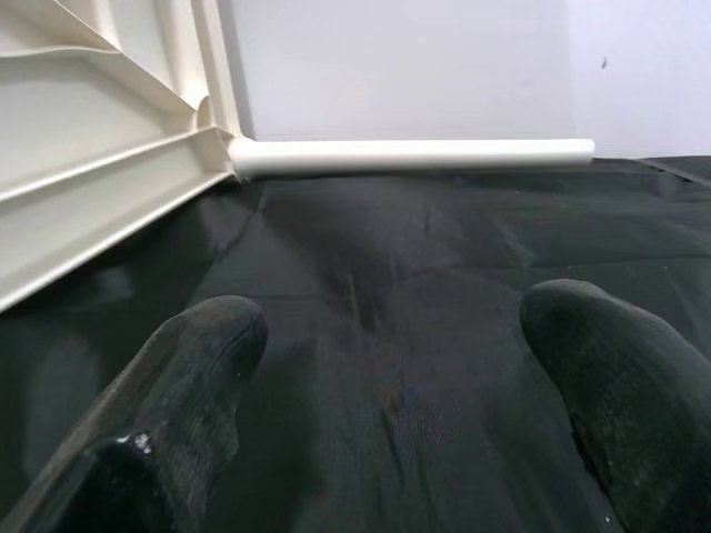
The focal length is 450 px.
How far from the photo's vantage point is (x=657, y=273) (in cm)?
32.3

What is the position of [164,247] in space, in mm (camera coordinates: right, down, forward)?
(-146, -10, 343)

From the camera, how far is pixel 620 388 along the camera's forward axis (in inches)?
2.76

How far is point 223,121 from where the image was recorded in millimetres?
553

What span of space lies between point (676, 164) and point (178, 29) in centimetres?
62.6

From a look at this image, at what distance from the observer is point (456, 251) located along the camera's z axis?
0.347 m

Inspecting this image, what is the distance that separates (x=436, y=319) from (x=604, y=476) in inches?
7.39

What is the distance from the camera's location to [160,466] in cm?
6.0

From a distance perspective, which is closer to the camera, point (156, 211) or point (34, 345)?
point (34, 345)

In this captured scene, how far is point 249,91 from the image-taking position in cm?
55.1

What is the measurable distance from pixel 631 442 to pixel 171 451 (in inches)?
2.64

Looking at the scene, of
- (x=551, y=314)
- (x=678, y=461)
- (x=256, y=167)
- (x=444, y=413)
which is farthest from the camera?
(x=256, y=167)

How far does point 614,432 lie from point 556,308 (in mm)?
26

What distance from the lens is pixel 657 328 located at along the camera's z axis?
0.236 feet

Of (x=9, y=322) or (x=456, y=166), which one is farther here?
(x=456, y=166)

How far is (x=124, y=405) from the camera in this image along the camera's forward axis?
0.062 metres

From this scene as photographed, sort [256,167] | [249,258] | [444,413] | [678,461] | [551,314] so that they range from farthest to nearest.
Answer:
[256,167], [249,258], [444,413], [551,314], [678,461]

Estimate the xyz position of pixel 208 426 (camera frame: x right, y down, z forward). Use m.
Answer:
(-0.023, 0.026, 0.070)

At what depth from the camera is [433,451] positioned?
175mm

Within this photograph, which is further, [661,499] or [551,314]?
[551,314]

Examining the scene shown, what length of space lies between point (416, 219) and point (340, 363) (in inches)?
8.28

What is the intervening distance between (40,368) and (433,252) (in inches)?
9.92

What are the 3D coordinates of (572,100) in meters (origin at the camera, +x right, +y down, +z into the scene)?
(0.272, -0.201, 0.563)
